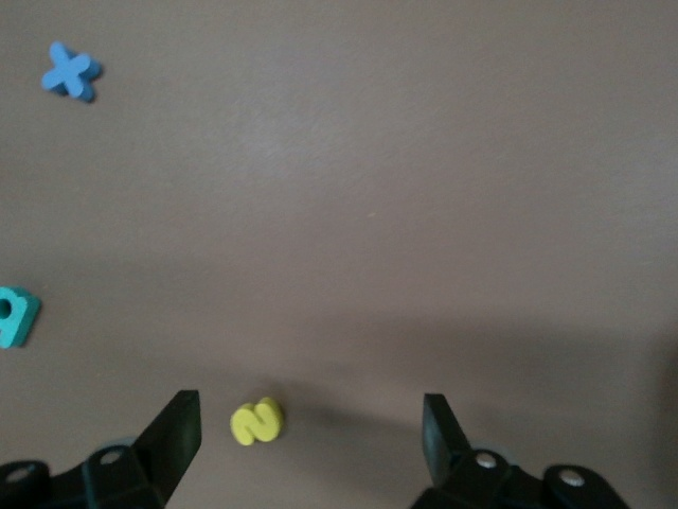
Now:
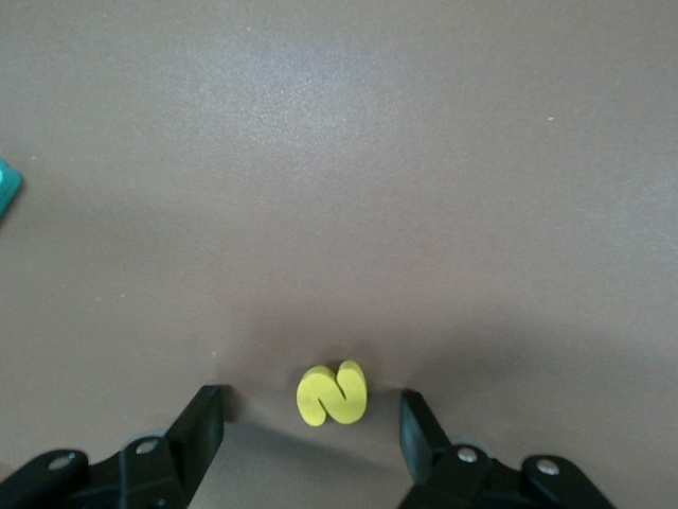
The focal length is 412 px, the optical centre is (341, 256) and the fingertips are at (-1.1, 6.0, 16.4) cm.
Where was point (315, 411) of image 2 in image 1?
[245, 435]
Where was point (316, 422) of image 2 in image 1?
[246, 443]
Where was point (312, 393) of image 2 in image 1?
[241, 423]
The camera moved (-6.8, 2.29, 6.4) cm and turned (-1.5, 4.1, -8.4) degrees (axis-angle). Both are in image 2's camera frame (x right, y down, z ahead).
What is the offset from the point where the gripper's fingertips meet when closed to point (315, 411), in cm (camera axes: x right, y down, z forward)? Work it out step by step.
In image 1: (245, 435)
Lens distortion: small
Without the rotation = (245, 435) rotated by (1.5, -4.1, 8.4) degrees = (190, 408)
Shift in x = 190 - 315 = -125 px
Pixels from centre = 190 - 341 = -151 px
Depth = (focal length * move right - pixels from centre * move ahead) / shift = (412 * (-6.8) - (-151) * 6.4) / (-125) = (-2801.6 - (-966.4)) / (-125) = -1835.2 / (-125) = 14.7 cm
Right of the camera = (x - centre x) * depth / focal length = (315 - 341) * 14.7 / 412 = -0.9 cm
Down from the camera = (y - centre y) * depth / focal length = (411 - 256) * 14.7 / 412 = 5.5 cm
From the fingertips = (right, down, depth) - fingertips = (-0.9, 5.5, 14.7) - (-1.1, 6.0, 16.4) = (0.2, -0.5, -1.7) cm
If I closed now, would that point be between the fingertips? yes
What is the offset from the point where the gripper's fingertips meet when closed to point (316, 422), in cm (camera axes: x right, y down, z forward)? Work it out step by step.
In image 1: (246, 443)
Lens distortion: small
Without the rotation = (246, 443) rotated by (1.5, -4.1, 8.4) degrees = (190, 416)
Shift in x = 190 - 316 = -126 px
Pixels from centre = 190 - 341 = -151 px
Depth = (focal length * move right - pixels from centre * move ahead) / shift = (412 * (-6.8) - (-151) * 6.4) / (-126) = (-2801.6 - (-966.4)) / (-126) = -1835.2 / (-126) = 14.6 cm
Right of the camera = (x - centre x) * depth / focal length = (316 - 341) * 14.6 / 412 = -0.9 cm
Down from the camera = (y - centre y) * depth / focal length = (422 - 256) * 14.6 / 412 = 5.9 cm
From the fingertips = (right, down, depth) - fingertips = (-0.9, 5.9, 14.6) - (-1.1, 6.0, 16.4) = (0.2, -0.1, -1.8) cm
If I closed now, would that point be between the fingertips? yes
